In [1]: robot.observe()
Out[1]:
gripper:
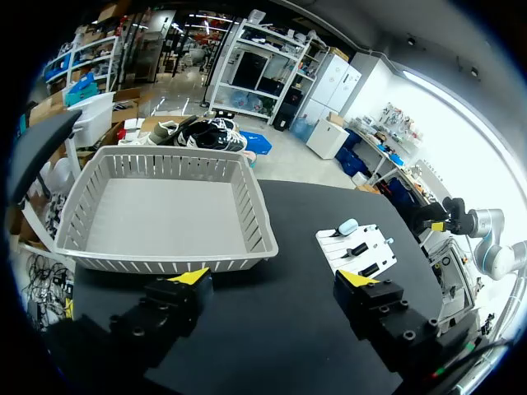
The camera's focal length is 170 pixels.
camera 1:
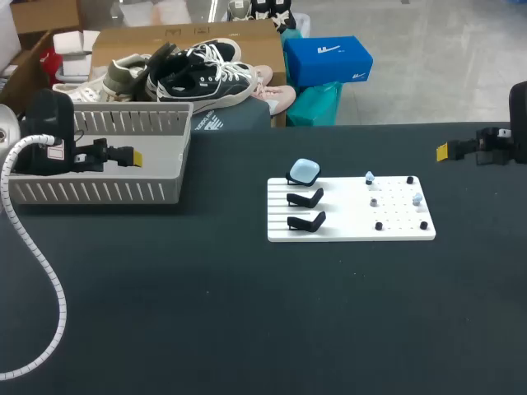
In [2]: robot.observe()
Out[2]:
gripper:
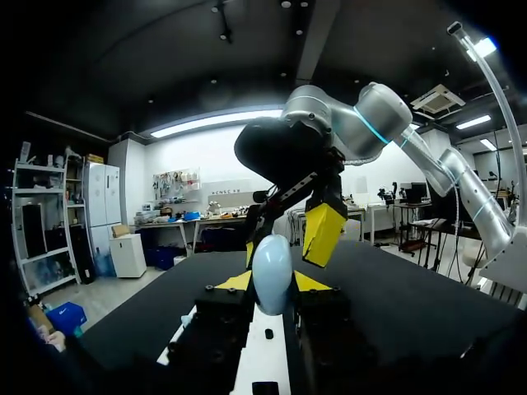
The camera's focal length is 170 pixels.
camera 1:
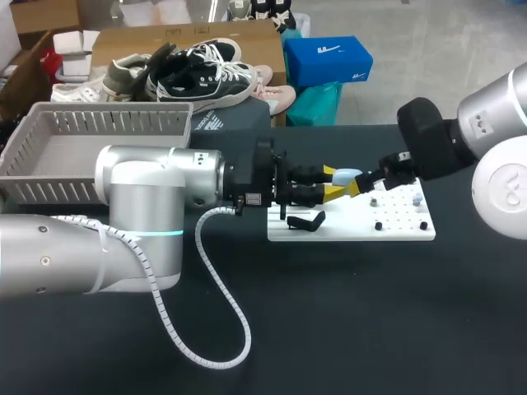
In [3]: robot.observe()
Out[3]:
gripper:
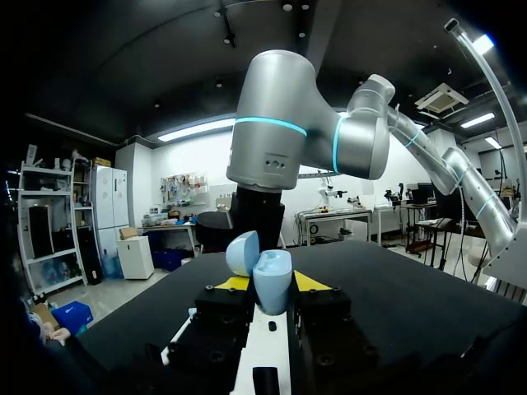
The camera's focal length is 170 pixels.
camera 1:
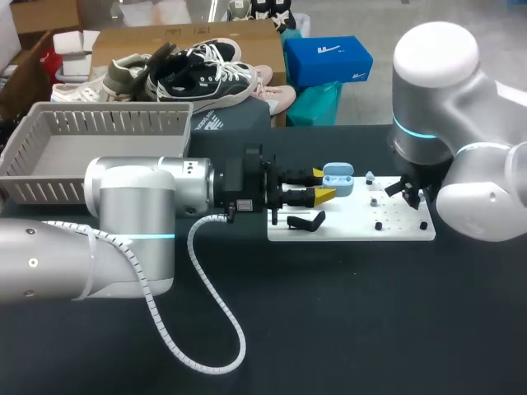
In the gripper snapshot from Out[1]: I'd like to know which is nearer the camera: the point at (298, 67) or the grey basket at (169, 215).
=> grey basket at (169, 215)
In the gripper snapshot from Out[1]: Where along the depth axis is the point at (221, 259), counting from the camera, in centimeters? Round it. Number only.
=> 20
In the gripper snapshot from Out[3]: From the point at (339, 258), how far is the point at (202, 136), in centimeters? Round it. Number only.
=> 356
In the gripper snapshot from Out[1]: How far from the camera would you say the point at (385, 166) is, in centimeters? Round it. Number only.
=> 278
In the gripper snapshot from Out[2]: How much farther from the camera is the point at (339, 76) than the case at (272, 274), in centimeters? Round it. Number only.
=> 232
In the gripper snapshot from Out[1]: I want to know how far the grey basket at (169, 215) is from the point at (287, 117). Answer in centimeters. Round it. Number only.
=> 328
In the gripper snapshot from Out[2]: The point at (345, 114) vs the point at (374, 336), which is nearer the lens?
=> point at (374, 336)
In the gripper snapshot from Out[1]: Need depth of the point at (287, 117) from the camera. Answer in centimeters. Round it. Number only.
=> 302
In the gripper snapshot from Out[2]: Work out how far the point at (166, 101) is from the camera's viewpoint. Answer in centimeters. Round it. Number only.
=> 250
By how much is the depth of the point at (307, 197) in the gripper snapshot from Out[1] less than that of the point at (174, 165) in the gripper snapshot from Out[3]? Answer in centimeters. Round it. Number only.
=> 266
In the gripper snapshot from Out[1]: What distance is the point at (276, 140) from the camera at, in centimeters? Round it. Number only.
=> 264
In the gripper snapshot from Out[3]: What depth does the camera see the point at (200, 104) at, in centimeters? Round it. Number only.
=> 271
